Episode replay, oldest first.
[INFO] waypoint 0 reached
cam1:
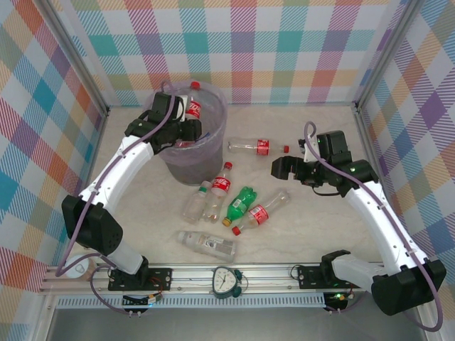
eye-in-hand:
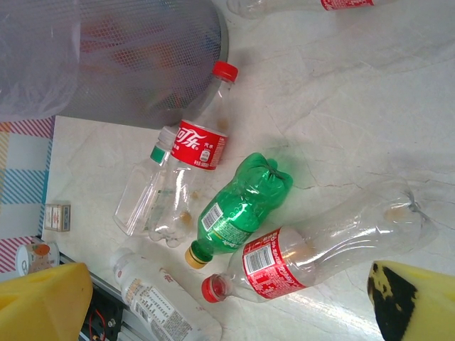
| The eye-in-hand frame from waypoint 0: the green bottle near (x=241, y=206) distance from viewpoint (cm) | 28.9 |
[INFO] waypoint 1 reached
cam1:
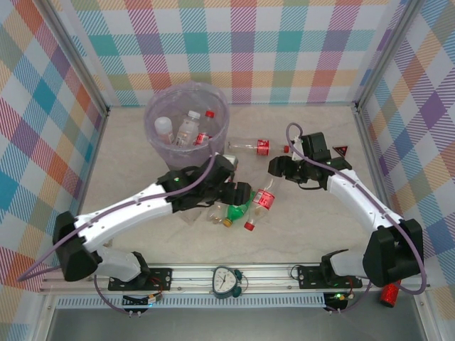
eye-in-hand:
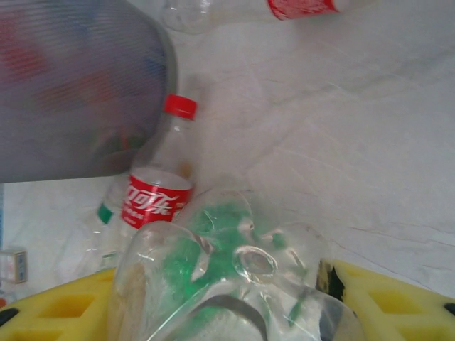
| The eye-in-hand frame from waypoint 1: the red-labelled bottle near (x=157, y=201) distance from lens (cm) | 25.3 |
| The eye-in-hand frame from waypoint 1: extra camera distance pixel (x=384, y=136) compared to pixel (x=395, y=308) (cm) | 12.7 |
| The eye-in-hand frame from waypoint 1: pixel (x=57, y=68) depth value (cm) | 22.1 |
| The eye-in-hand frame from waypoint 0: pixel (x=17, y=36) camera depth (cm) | 21.1 |
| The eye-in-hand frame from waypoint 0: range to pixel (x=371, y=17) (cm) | 27.8 |
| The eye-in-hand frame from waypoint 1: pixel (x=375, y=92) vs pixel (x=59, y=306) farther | pixel (x=375, y=92) |
